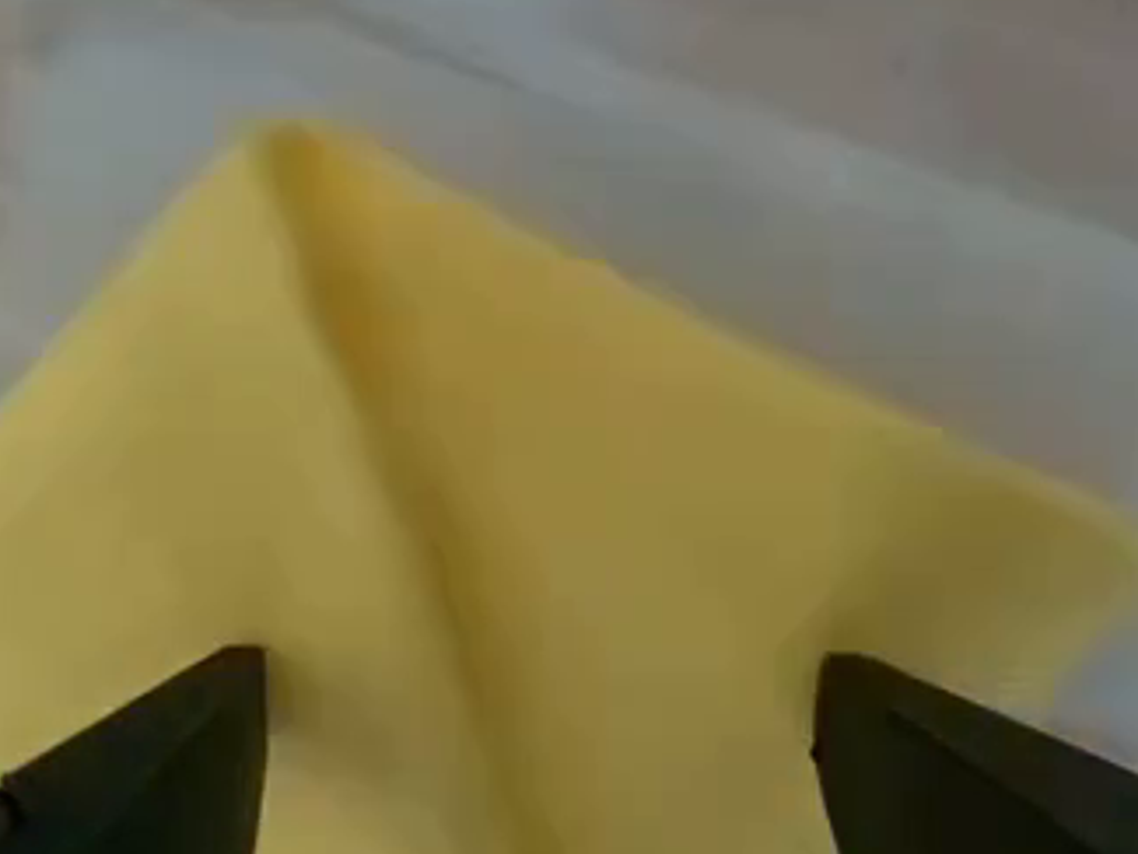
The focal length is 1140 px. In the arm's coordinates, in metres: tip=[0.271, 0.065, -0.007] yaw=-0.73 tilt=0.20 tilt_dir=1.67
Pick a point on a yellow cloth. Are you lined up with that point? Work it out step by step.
Yellow cloth: at (474, 568)
Where the gripper would land: (550, 681)
Gap right in the image: about -0.008 m
Gap up in the image: about 0.012 m
Image right, in the arm's axes = (cos(yaw), sin(yaw)) = (cos(-0.73), sin(-0.73)) = (0.745, -0.667)
Image up, in the arm's axes = (-sin(yaw), cos(yaw)) = (0.667, 0.745)
Move = gap right * image right + gap up * image up = -0.008 * (0.745, -0.667) + 0.012 * (0.667, 0.745) = (0.002, 0.014) m
Goal = tip + move = (0.271, 0.065) + (0.002, 0.014) = (0.273, 0.079) m
Distance to move = sqrt(0.002^2 + 0.014^2) = 0.014 m
Lined up (within 0.02 m)? 0.014 < 0.02, so yes
